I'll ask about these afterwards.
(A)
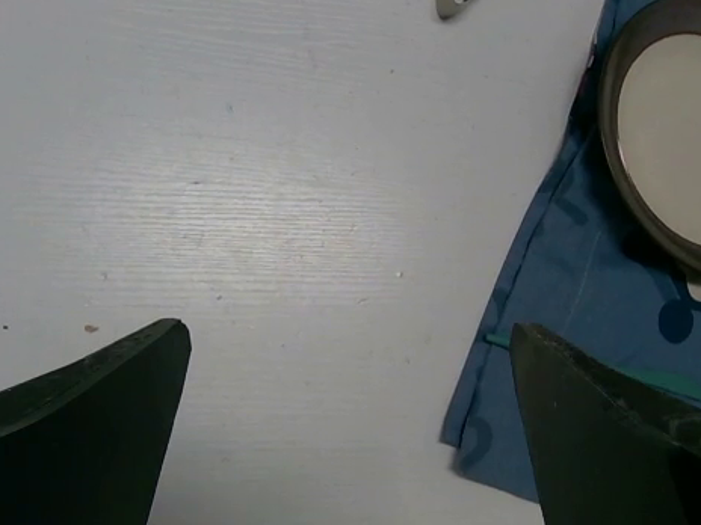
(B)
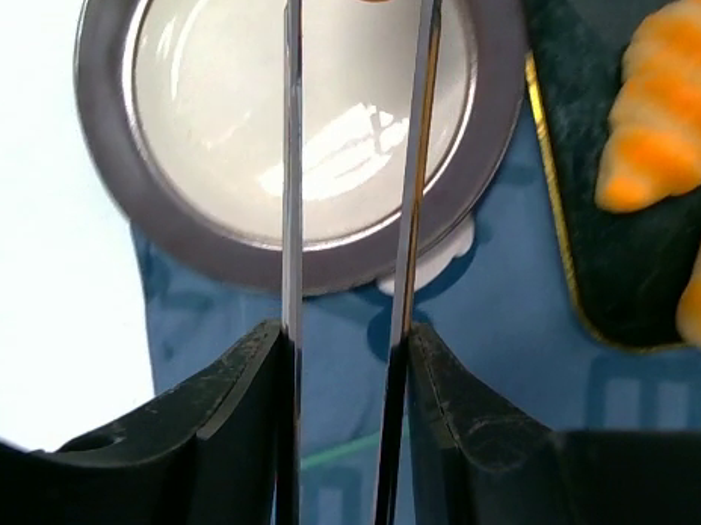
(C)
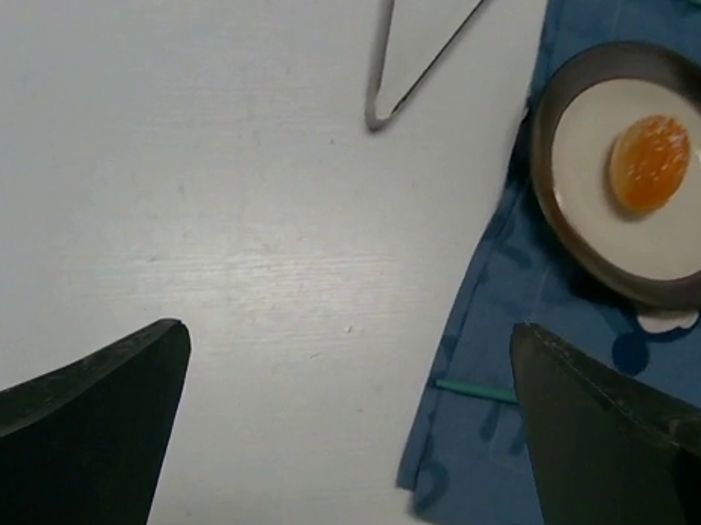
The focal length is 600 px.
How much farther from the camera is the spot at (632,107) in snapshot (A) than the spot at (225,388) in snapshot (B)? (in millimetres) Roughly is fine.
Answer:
335
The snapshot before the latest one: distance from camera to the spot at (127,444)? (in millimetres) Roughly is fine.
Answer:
74
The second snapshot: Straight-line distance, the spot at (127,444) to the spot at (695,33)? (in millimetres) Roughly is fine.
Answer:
270
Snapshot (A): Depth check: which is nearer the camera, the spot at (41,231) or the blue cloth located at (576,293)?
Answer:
spot at (41,231)
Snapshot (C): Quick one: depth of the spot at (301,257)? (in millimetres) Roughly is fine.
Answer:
414
